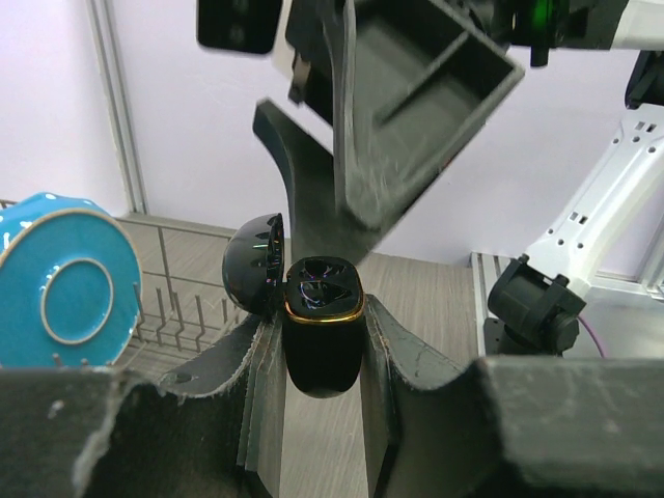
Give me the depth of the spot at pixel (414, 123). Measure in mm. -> 134 millimetres
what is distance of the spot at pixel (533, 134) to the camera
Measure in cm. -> 66.5 centimetres
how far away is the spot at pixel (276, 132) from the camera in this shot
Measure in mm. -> 215 millimetres
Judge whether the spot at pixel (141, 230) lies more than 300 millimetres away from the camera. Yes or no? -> Yes
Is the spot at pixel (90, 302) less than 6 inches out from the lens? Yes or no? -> No
